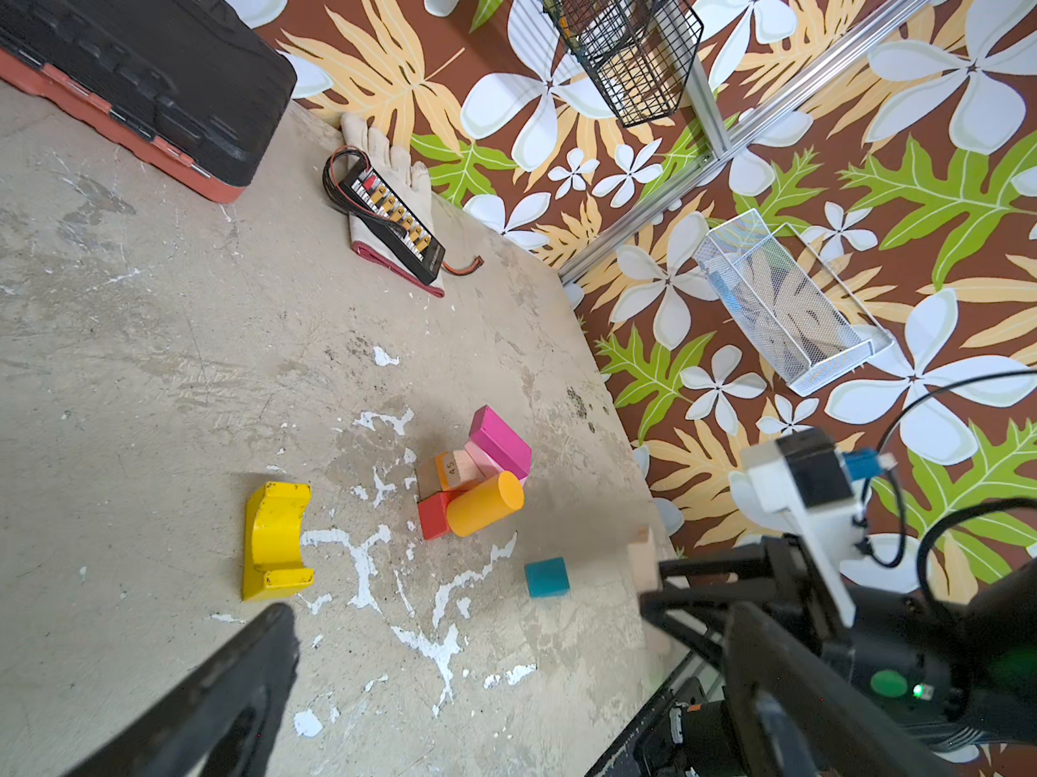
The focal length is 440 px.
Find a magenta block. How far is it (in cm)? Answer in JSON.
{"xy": [494, 435], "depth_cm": 35.1}
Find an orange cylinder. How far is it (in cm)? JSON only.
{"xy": [494, 500], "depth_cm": 32.9}
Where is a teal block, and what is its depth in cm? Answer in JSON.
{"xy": [545, 573], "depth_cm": 43.9}
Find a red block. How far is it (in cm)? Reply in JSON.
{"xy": [433, 508], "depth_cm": 36.3}
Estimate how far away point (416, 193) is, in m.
0.60
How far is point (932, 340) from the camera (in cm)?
62.9
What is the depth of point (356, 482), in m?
0.34
